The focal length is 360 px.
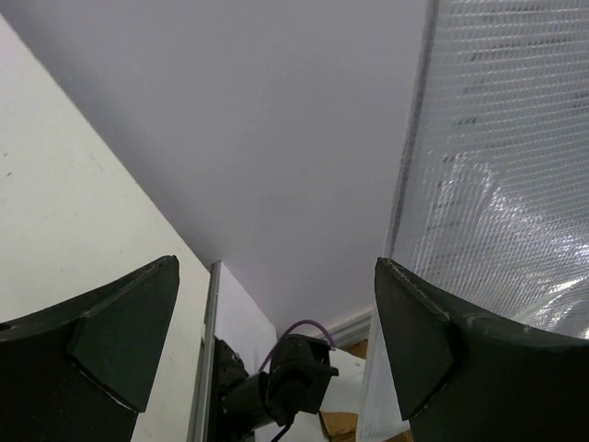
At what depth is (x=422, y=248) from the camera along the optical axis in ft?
0.506

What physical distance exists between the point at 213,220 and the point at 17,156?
338 mm

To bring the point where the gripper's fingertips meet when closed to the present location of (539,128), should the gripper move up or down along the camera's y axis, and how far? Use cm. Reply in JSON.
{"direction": "up", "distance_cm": 5.5}

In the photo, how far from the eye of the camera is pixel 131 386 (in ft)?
0.350

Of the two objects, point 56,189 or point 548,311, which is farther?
point 56,189

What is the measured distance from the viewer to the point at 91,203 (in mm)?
413

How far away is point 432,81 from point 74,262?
13.82 inches

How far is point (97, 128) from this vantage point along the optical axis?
1.770ft

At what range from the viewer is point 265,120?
22.52 inches

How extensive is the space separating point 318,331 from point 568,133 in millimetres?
721

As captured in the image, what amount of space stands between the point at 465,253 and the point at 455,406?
0.102 metres

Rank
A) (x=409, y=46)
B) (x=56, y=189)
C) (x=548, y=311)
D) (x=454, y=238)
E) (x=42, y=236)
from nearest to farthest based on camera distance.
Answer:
(x=454, y=238) < (x=548, y=311) < (x=42, y=236) < (x=56, y=189) < (x=409, y=46)

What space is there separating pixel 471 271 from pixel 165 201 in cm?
53.5

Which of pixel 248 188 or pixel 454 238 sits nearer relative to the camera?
pixel 454 238

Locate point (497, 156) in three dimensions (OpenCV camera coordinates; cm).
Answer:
(8.3, -2.7, 14.2)

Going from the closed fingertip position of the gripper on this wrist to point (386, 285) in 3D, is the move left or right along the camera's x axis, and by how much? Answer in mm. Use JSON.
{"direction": "right", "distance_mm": 41}

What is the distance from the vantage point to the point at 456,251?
162 millimetres

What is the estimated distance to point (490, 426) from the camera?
2.64 inches

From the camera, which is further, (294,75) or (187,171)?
(187,171)

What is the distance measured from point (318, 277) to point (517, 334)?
0.682 meters

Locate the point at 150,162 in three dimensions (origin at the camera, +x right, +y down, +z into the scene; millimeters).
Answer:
(-220, -99, 578)

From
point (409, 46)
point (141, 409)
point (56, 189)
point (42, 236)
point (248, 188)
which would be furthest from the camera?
point (248, 188)

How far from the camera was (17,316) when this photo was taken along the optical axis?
268mm

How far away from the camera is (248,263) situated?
27.83 inches

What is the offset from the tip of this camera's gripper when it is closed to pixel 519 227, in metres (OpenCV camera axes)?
(0.113, -0.015, 0.017)

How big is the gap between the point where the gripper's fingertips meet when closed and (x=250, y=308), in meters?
0.603

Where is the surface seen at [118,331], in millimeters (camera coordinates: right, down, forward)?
(-47, 29, 99)
